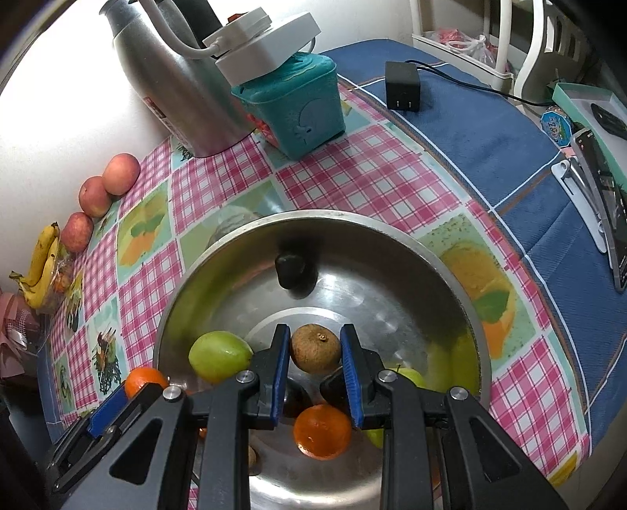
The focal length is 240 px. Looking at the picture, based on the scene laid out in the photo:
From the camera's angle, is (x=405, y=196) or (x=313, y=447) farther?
(x=405, y=196)

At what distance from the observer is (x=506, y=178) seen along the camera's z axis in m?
0.157

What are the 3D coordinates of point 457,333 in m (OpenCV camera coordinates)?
(0.083, 0.037, 0.117)

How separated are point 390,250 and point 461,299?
5.2 centimetres

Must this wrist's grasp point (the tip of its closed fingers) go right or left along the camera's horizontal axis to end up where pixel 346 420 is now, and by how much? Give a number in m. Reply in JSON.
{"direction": "right", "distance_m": 0.019}

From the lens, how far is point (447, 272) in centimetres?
12.1

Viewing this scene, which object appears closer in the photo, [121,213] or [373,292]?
[373,292]

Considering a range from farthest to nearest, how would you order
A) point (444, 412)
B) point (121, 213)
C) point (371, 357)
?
point (121, 213) → point (371, 357) → point (444, 412)

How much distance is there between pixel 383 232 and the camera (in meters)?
0.138

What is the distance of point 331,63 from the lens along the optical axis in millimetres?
142

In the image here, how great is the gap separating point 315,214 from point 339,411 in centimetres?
12.4

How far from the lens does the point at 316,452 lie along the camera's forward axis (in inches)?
4.26

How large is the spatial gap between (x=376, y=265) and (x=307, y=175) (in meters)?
0.108

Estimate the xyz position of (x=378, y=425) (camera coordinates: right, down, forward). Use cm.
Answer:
(2.2, 5.2, 6.6)

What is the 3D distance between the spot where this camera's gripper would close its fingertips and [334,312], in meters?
0.038

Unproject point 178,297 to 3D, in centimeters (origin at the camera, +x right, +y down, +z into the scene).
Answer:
(-10.3, 2.2, 16.3)

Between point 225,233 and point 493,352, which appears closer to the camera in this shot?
point 493,352

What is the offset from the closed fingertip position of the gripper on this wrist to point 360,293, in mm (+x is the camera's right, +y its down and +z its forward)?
(32, -20, 33)

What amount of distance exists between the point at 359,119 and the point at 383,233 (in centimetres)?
16.1

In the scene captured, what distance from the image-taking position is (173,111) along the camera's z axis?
0.187m

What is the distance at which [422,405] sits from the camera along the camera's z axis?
0.219 ft

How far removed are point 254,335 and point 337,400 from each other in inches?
3.13

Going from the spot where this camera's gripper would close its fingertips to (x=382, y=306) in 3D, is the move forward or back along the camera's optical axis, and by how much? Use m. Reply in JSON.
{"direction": "forward", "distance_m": 0.026}

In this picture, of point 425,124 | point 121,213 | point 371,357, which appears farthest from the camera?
point 121,213

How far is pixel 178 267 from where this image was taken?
213 millimetres

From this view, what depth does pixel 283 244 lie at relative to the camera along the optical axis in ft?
0.555

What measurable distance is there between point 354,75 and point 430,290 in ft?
1.020
